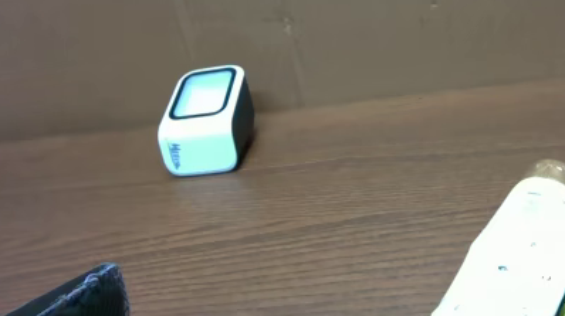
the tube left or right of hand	Right
